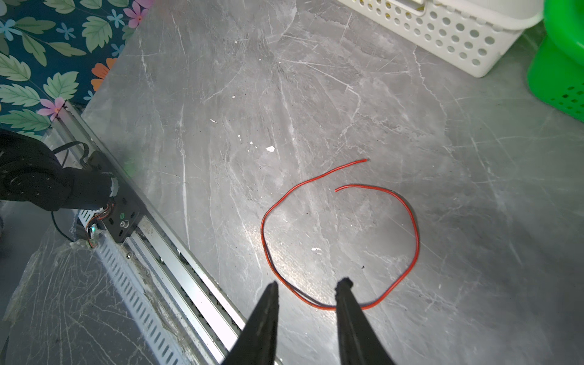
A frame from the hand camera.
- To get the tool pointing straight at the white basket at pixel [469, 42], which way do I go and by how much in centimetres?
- Right 17 centimeters; up 11 centimeters
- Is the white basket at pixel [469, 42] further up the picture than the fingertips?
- Yes
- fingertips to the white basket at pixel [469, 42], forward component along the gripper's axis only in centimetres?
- Approx. 19 centimeters
